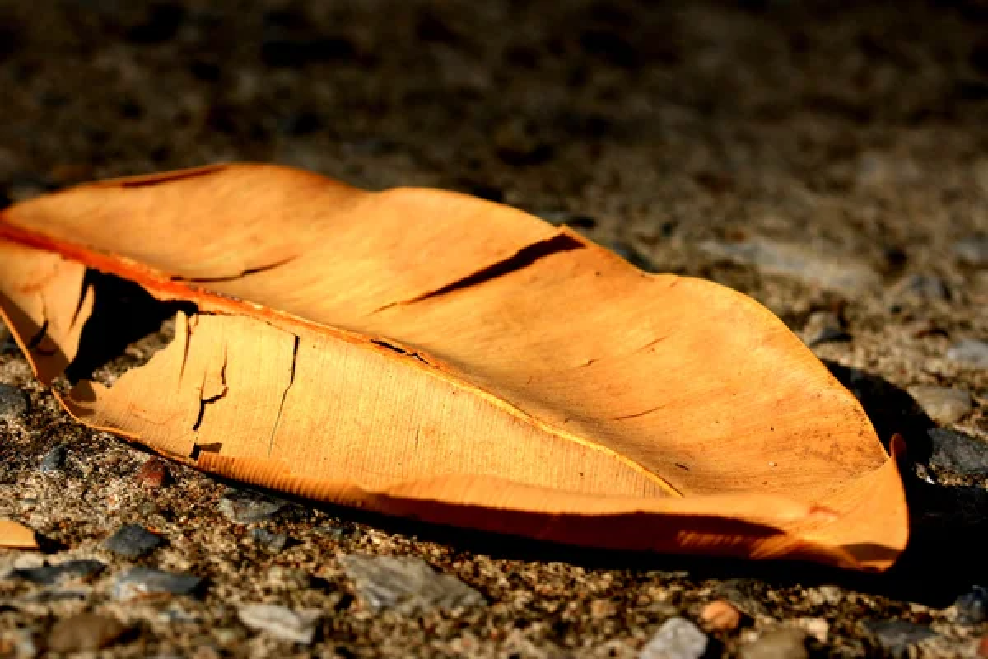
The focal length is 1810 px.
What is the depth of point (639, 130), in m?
0.30
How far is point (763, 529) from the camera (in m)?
0.17
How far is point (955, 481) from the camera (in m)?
0.20
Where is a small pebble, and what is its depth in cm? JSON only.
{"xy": [799, 264], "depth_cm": 25.0}
